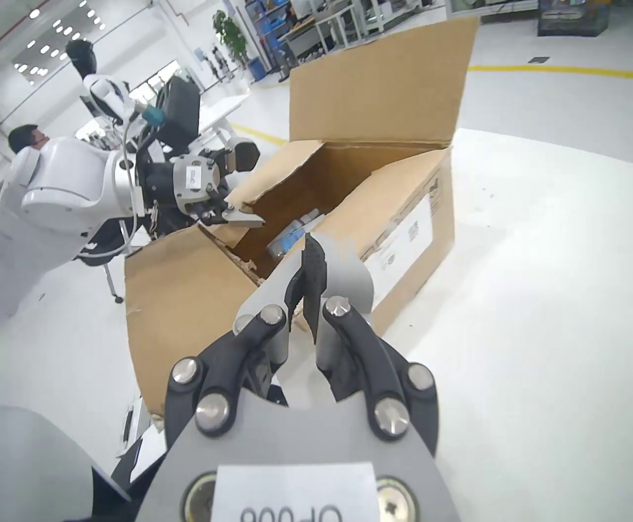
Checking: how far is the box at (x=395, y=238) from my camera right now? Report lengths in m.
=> 0.239 m
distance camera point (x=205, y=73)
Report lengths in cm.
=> 589.0 cm
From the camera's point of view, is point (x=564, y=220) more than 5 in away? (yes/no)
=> yes
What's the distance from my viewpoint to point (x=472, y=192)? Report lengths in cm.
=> 38.2 cm
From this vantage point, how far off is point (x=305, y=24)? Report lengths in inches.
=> 165.9 in
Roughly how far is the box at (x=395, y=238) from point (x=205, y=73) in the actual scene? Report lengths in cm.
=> 774.4 cm
